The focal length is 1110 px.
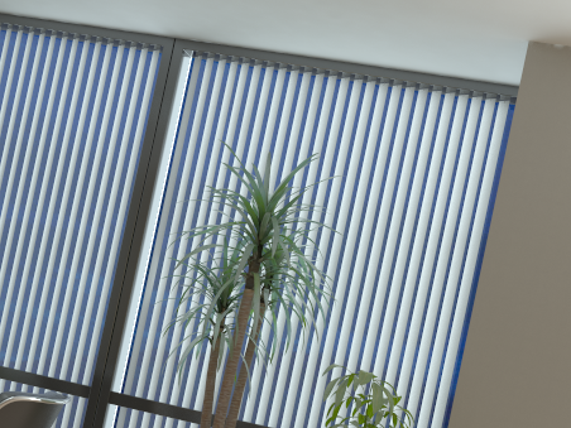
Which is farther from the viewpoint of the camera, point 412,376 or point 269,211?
point 412,376

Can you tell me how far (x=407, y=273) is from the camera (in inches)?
265

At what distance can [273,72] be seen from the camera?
7.16 meters

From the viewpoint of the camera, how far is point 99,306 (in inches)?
281

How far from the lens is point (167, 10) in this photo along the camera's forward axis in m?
6.64

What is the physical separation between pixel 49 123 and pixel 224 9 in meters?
1.72

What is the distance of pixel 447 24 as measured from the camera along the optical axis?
5814mm

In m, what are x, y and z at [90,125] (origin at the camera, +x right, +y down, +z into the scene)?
(-1.27, -0.57, 7.37)

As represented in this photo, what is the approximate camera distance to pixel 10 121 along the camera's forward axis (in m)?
7.50

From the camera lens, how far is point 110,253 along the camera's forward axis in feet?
23.6

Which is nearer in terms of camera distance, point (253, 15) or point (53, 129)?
point (253, 15)

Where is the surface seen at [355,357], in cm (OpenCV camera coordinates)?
(42, 87, 666)

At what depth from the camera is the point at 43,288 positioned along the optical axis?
726 cm

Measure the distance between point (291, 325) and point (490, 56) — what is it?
198 cm

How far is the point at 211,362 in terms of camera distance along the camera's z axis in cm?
608

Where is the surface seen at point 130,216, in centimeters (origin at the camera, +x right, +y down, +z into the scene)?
(-97, 2, 705)

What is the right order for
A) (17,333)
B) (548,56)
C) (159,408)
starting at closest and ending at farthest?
1. (548,56)
2. (159,408)
3. (17,333)

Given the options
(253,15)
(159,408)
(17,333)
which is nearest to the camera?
(253,15)

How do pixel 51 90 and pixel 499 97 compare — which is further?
pixel 51 90

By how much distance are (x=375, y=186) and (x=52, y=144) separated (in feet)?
7.12

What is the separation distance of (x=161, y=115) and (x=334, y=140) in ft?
3.64

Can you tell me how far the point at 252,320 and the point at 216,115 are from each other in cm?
133

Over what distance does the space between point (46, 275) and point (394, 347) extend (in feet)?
7.67
